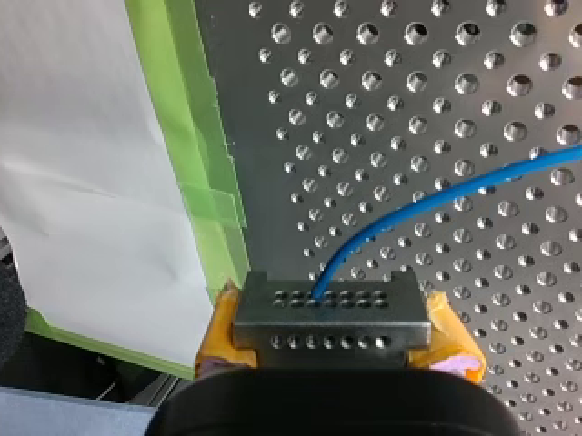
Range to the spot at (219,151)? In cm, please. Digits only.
30.5
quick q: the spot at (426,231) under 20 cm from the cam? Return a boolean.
False
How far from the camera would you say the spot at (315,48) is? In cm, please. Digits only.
23.9
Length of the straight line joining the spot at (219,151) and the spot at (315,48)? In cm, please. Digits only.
9.0
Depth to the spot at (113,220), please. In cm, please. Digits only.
40.4
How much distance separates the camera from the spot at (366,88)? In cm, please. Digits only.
24.1
